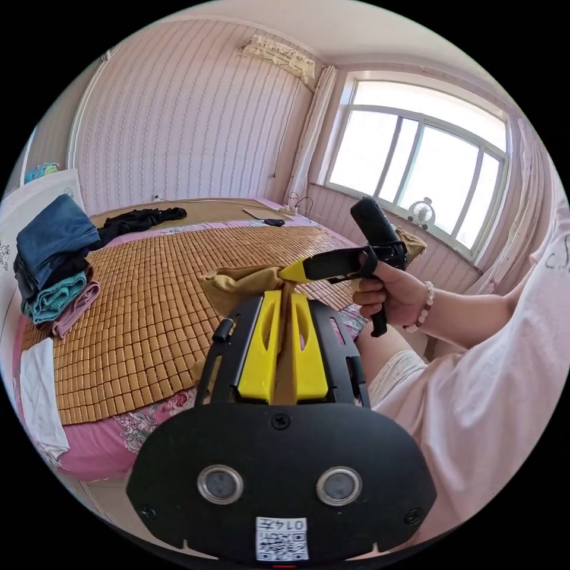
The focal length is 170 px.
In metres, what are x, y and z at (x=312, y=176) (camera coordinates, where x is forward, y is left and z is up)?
(2.022, -0.360, 1.611)

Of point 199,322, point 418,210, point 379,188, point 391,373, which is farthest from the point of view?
point 379,188

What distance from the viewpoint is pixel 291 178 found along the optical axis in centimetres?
209.3

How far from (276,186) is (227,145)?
92.4 cm

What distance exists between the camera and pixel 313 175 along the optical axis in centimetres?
200.8

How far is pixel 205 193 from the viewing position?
1.630 meters

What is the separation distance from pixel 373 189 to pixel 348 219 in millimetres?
517

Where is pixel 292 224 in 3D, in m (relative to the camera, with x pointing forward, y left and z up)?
(1.357, -0.050, 0.556)

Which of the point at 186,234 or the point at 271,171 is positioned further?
the point at 271,171

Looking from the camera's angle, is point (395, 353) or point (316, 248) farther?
point (316, 248)

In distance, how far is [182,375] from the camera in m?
0.287

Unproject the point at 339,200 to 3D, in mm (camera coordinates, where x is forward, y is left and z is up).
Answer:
(1862, -671, 1119)

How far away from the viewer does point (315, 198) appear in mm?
2090

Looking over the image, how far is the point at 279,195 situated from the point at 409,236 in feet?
6.652

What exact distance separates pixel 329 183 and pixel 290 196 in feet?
1.915

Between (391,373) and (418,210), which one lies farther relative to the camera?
(418,210)

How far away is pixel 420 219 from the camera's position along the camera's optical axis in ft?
4.169

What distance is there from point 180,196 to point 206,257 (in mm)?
1469

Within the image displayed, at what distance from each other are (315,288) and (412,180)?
183.5cm

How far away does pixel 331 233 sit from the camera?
142.2cm

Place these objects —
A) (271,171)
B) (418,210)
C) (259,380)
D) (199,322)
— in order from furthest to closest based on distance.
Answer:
(271,171) > (418,210) > (199,322) > (259,380)

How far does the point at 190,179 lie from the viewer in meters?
1.414

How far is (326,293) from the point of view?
65.6cm
